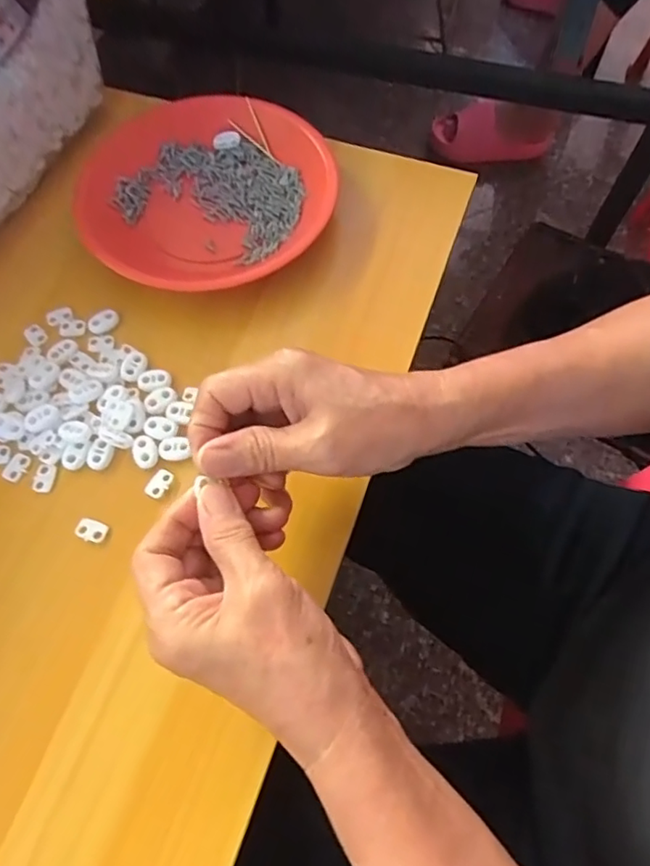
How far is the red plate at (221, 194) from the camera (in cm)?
45.8
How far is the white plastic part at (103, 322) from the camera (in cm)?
41.9
